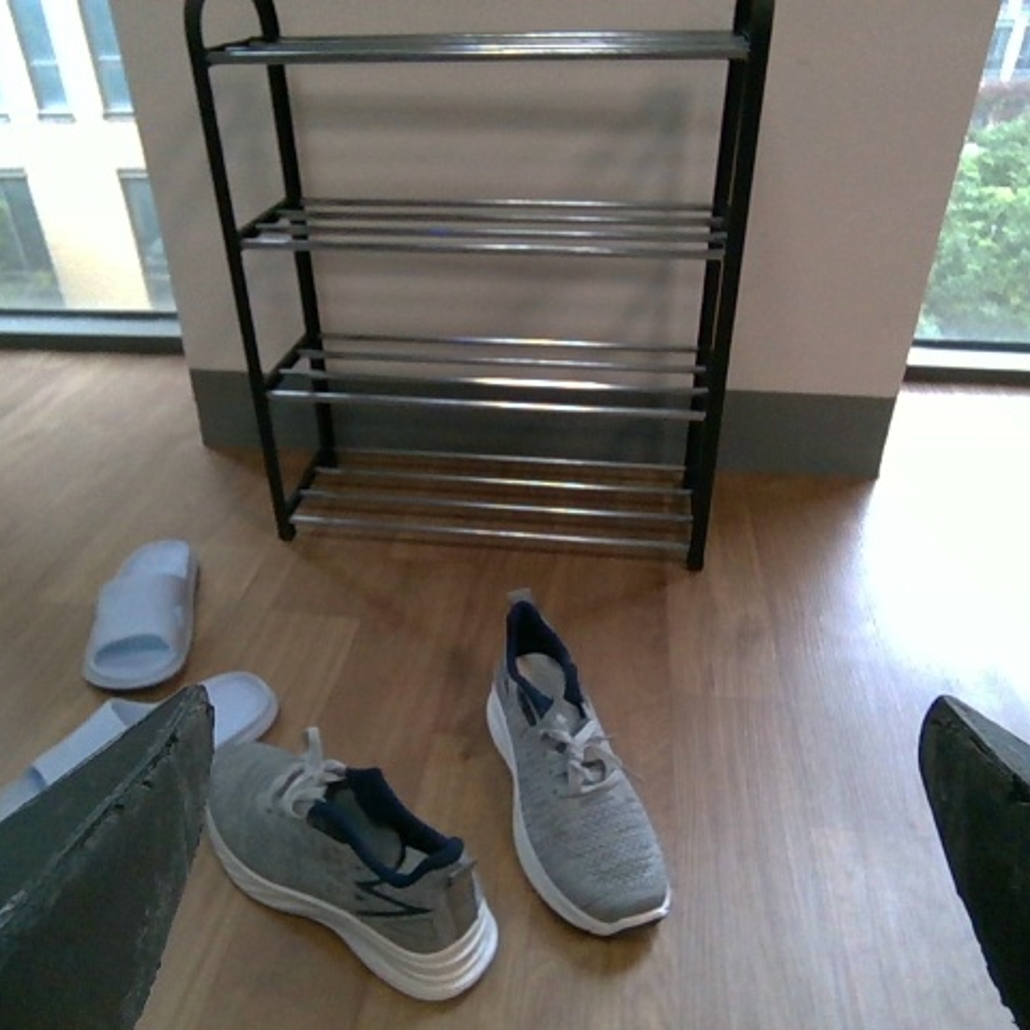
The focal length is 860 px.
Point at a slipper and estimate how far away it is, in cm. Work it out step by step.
Pixel: (142, 627)
Endpoints: (97, 605), (192, 624)
Size in pixels = sqrt((192 - 97)^2 + (624 - 605)^2) = 97 px
Actual size: about 10.0 cm
Depth = focal length * actual size / size in pixels = 860 * 10.0 / 97 = 88.7 cm
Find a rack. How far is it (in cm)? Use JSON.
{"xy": [638, 498], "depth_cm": 112.0}
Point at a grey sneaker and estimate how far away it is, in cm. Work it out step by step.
Pixel: (591, 857)
Endpoints: (499, 665), (627, 928)
Size in pixels = sqrt((627 - 499)^2 + (928 - 665)^2) = 292 px
Actual size: about 22.5 cm
Depth = focal length * actual size / size in pixels = 860 * 22.5 / 292 = 66.3 cm
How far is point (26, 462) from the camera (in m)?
1.195
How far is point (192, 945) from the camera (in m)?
0.612
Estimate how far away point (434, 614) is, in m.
0.907
